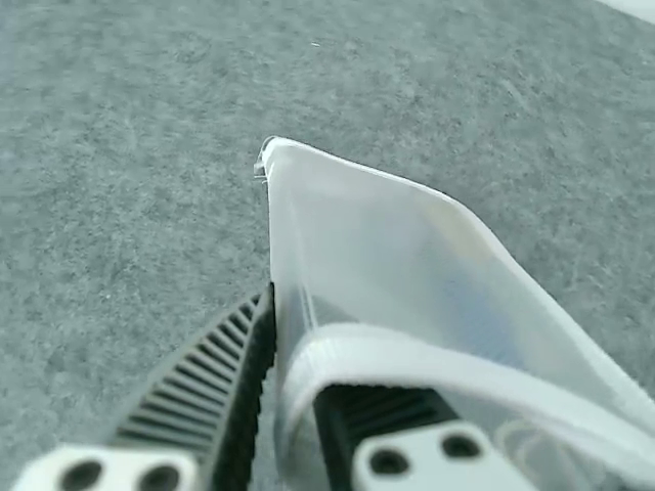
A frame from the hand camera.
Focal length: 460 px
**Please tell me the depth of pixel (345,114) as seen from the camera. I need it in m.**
0.31 m

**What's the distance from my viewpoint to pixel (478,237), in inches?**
12 in

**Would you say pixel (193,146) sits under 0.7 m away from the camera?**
yes

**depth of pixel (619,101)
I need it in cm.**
35 cm

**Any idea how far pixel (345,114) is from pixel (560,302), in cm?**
18 cm

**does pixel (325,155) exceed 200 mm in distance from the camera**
yes

